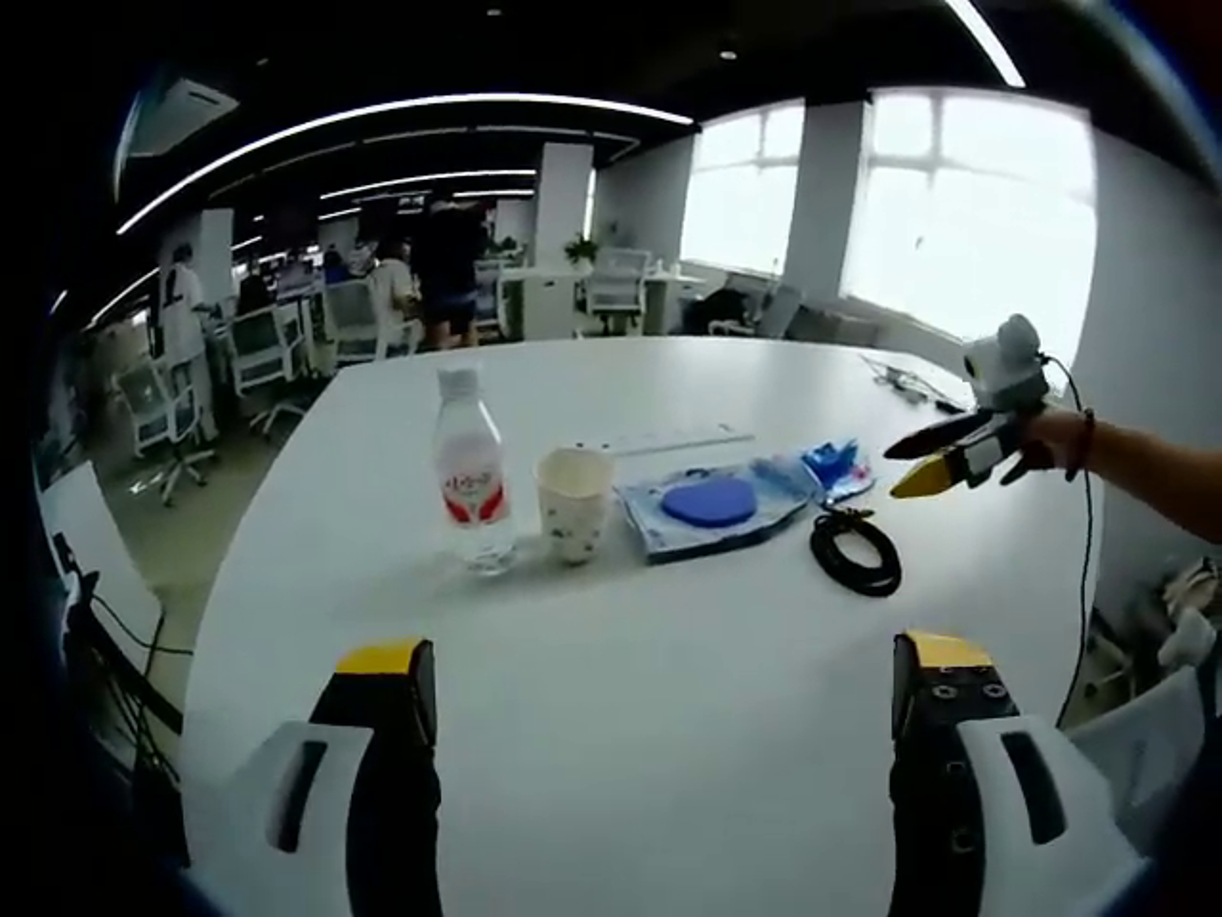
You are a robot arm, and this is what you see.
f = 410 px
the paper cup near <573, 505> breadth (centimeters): 5
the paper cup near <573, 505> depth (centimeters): 30
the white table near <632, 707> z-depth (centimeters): 23
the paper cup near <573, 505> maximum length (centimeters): 10
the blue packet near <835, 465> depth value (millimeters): 500
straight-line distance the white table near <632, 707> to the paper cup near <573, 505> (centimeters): 15
